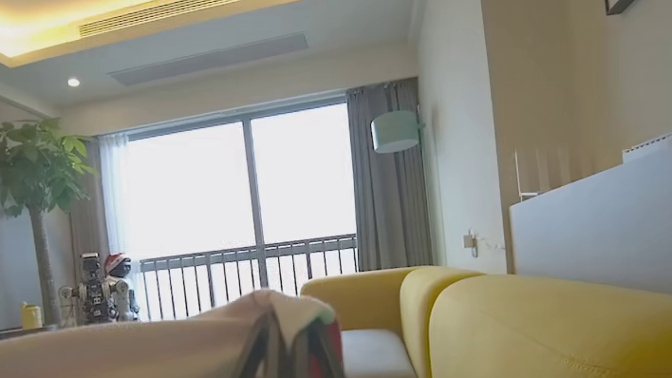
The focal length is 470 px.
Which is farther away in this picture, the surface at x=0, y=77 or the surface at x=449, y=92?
surface at x=0, y=77

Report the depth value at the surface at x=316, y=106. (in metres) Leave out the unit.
4.27

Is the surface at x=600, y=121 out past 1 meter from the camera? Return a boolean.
True

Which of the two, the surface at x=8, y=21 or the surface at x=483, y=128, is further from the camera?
surface at x=8, y=21

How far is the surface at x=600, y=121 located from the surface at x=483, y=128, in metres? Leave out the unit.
0.45

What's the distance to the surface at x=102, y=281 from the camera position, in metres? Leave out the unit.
2.82

